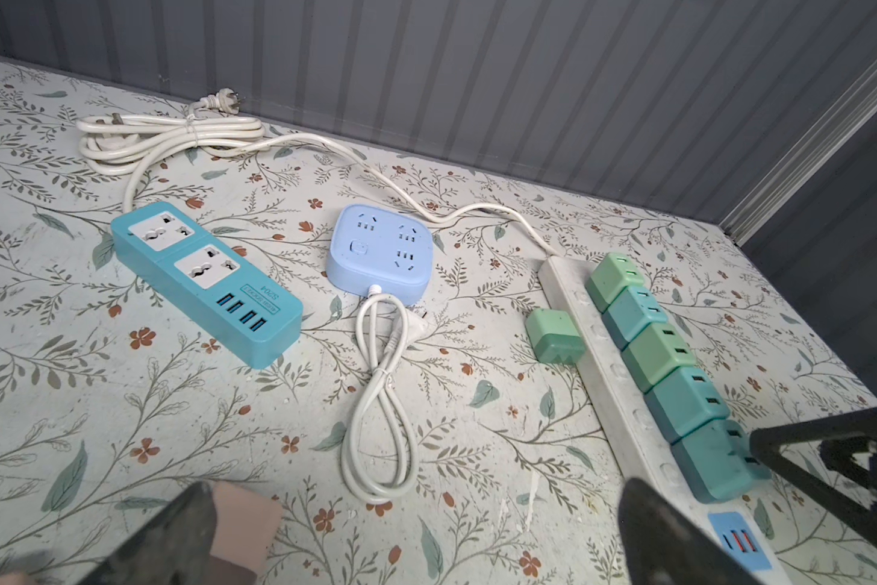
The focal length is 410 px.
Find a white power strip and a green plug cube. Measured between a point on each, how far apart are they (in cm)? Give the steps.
White power strip: pixel (641, 450), depth ≈ 31.9 cm
Green plug cube: pixel (557, 343), depth ≈ 37.3 cm
Gap across the image ≈ 8.5 cm
Depth gap = 37.3 - 31.9 = 5.4 cm
Distance = sqrt(gap across the image^2 + depth gap^2) = sqrt(8.5^2 + 5.4^2) = 10.1 cm
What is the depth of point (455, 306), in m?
0.41
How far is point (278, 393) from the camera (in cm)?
29.2
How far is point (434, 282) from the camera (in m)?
0.42
